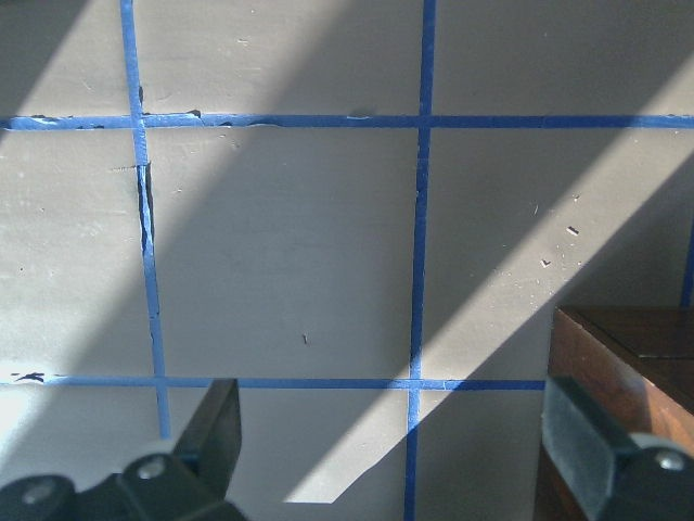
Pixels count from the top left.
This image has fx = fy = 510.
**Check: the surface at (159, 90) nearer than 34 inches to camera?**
Yep.

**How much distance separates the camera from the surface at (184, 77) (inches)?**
16.3

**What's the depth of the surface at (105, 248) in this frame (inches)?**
17.7

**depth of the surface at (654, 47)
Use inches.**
15.9

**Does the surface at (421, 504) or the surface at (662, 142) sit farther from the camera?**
surface at (421, 504)

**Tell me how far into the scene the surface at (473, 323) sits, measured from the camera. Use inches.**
18.1

